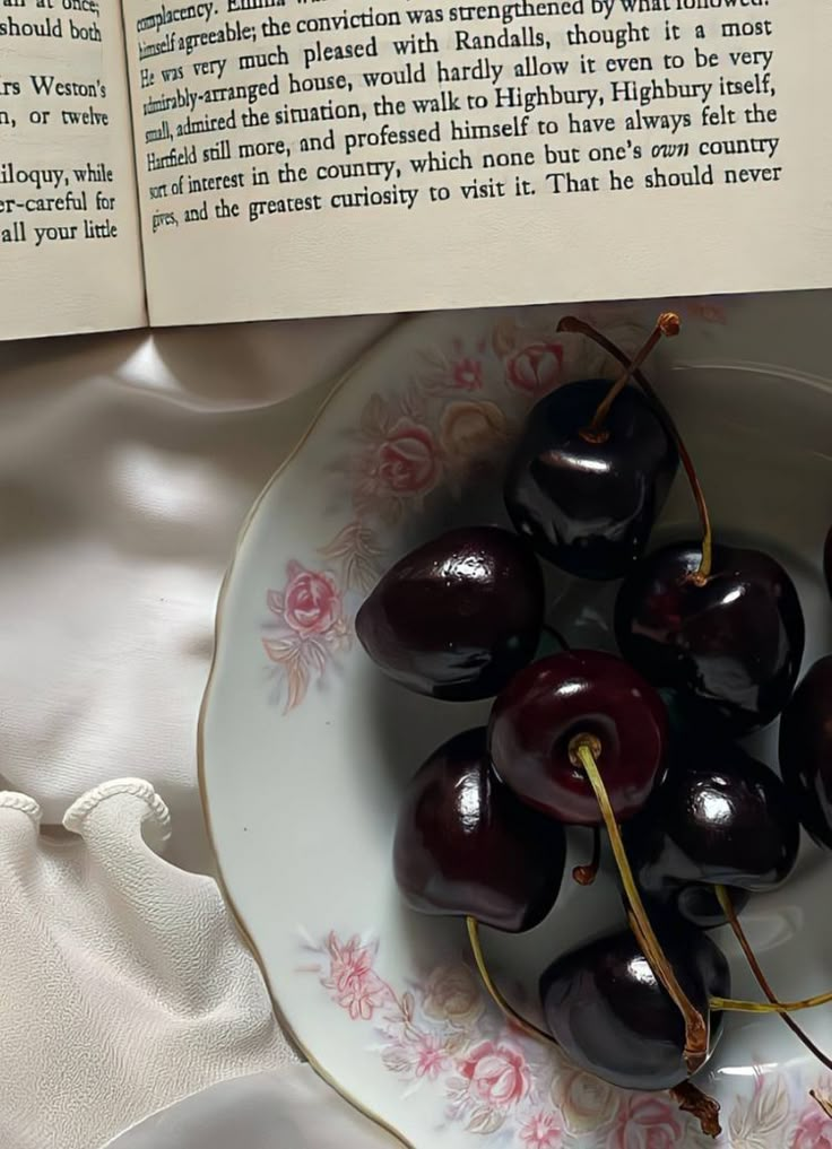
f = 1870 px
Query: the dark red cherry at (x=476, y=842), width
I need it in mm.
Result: 22 mm
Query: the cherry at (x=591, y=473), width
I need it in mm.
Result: 24 mm
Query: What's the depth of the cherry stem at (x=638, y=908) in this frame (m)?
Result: 0.269 m
